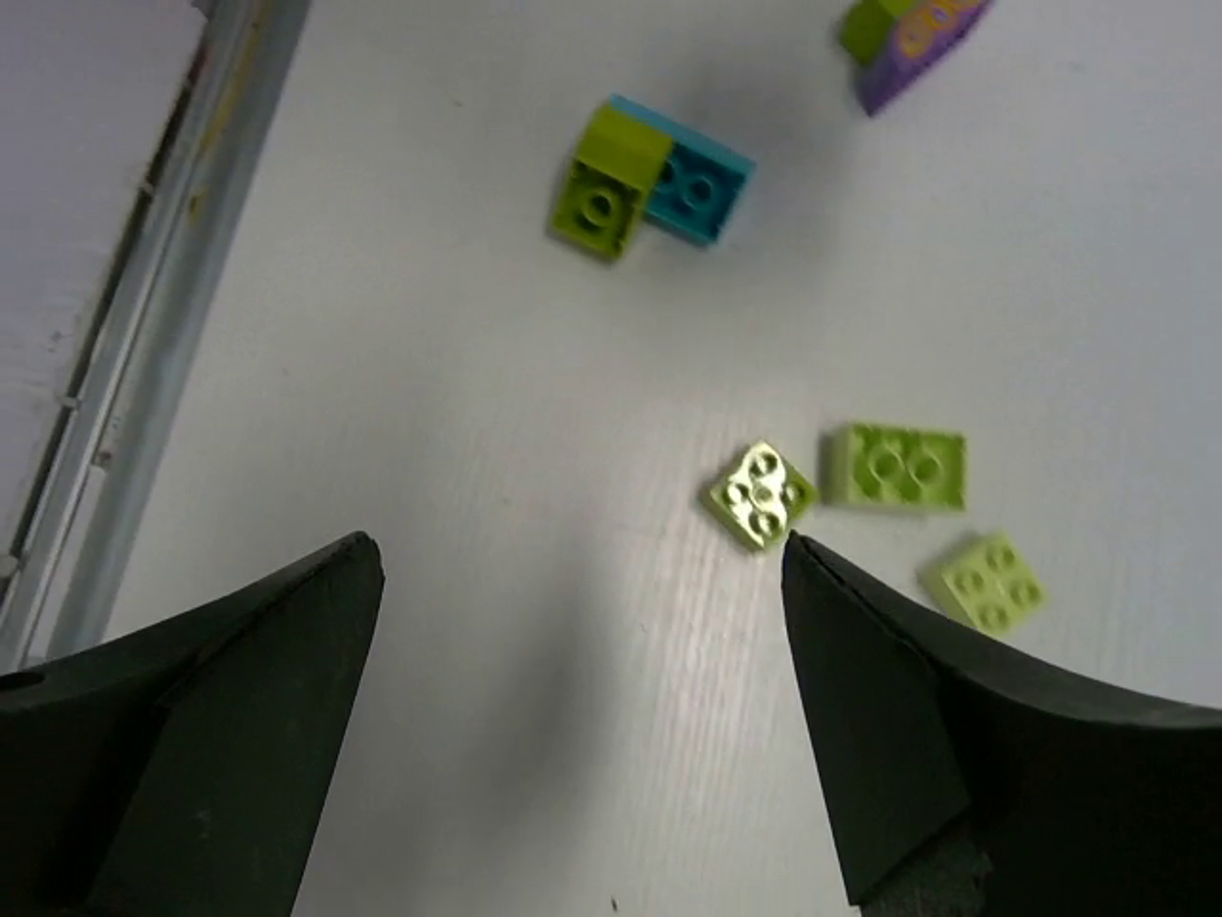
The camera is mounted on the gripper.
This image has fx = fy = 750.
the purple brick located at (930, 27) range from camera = 12.1 inches
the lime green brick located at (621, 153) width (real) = 1.3 inches
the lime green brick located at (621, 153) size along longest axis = 2.0 inches
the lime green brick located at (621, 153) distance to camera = 11.0 inches
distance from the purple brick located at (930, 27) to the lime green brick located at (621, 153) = 5.8 inches
